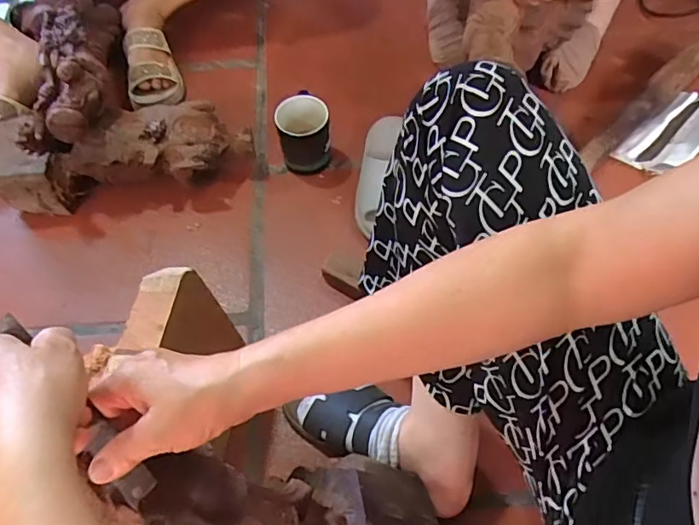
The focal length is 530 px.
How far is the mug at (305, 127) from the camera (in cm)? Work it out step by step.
Edge pixels: (301, 91), (302, 174)
True size ≈ 13.2 cm
Size in the image = √((302 - 301)² + (174 - 91)²) = 83 px
Depth = focal length × true size / size in the image = 530 × 13.2 / 83 = 84.3 cm
